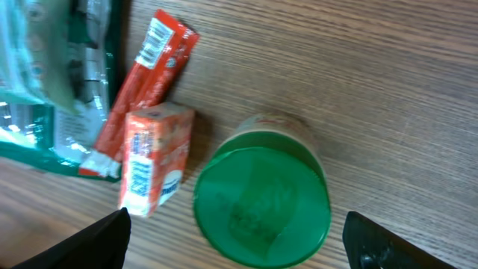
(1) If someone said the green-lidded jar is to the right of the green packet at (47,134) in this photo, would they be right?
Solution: Yes
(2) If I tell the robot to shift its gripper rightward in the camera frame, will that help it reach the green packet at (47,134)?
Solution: No
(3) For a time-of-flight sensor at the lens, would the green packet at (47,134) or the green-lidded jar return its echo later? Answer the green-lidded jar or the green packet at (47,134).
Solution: The green packet
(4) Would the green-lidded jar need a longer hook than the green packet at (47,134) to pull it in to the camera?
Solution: No
